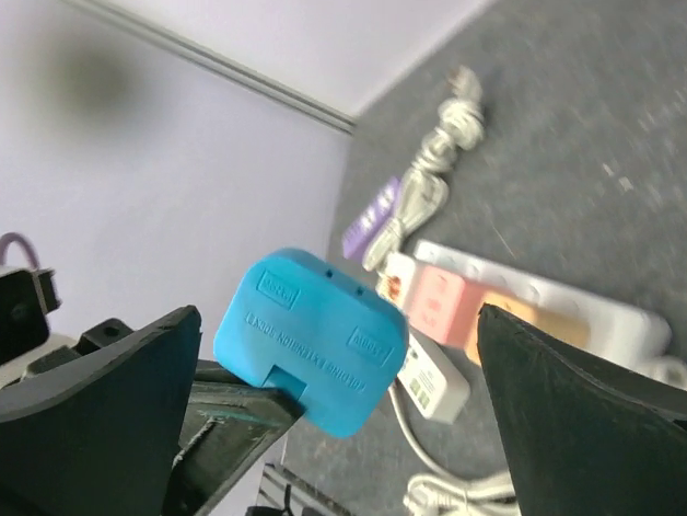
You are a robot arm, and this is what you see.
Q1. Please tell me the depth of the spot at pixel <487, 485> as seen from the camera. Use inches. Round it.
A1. 15 inches

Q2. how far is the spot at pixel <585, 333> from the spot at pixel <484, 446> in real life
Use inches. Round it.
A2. 6 inches

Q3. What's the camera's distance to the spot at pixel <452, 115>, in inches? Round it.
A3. 23 inches

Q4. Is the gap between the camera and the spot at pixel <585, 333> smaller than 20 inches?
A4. yes

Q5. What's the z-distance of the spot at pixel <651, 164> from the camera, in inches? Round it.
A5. 15 inches

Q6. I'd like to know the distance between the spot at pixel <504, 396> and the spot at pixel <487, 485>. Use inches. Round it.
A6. 12 inches

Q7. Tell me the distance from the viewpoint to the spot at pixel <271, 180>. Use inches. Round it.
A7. 38 inches

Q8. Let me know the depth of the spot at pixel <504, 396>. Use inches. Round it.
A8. 5 inches

